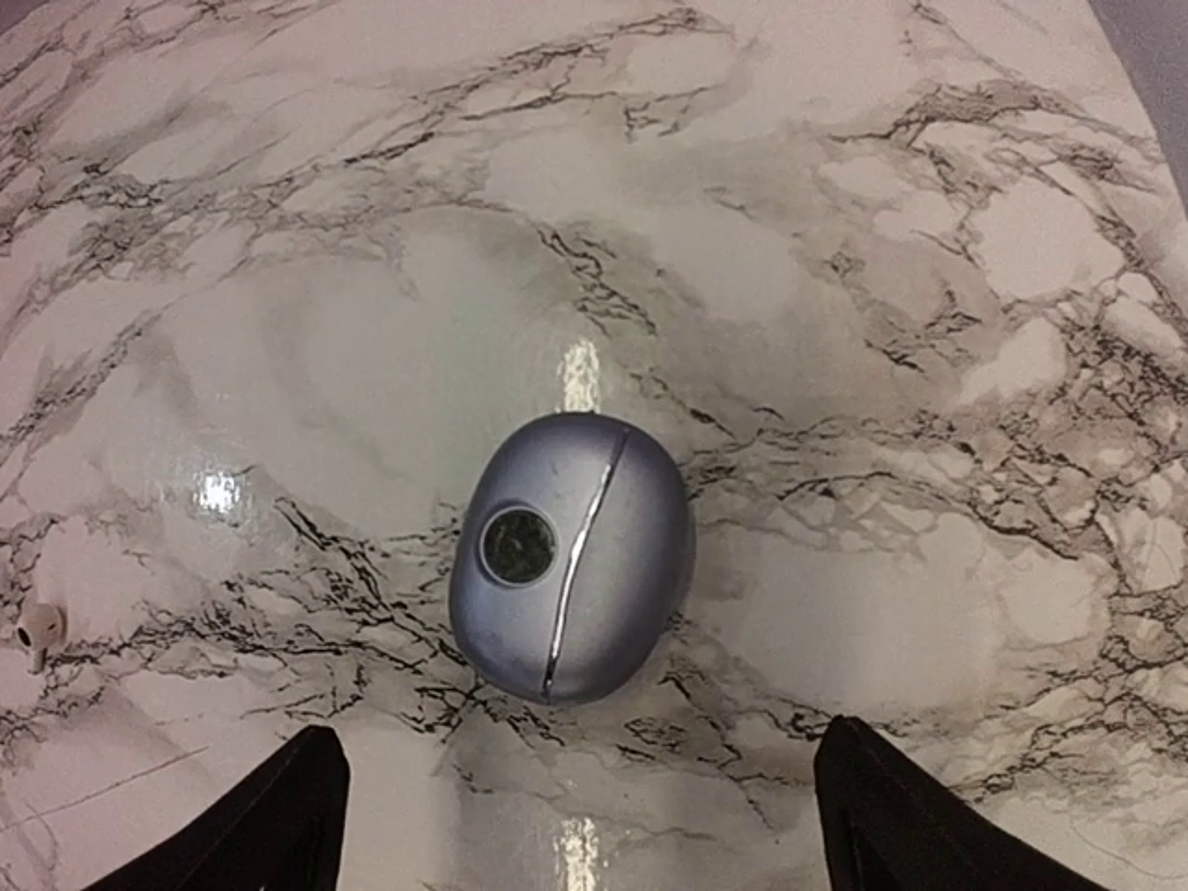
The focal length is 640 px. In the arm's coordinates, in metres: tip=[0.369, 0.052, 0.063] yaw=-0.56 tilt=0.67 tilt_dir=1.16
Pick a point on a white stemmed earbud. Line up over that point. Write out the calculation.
White stemmed earbud: at (43, 626)
Where the gripper would land: (608, 704)
Offset right in the picture ≈ -0.202 m
Offset up in the picture ≈ 0.002 m
Picture right, in the arm's axes = (cos(yaw), sin(yaw)) = (cos(-0.56), sin(-0.56)) = (0.847, -0.531)
Picture up, in the arm's axes = (-sin(yaw), cos(yaw)) = (0.531, 0.847)
Move = offset right × picture right + offset up × picture up = -0.202 × (0.847, -0.531) + 0.002 × (0.531, 0.847) = (-0.170, 0.109) m
New position = tip + move = (0.369, 0.052) + (-0.170, 0.109) = (0.199, 0.161) m
Length of the move = √((-0.170)² + 0.109²) = 0.202 m
Lined up to begin with (within 0.02 m)? 0.202 ≥ 0.02, so no
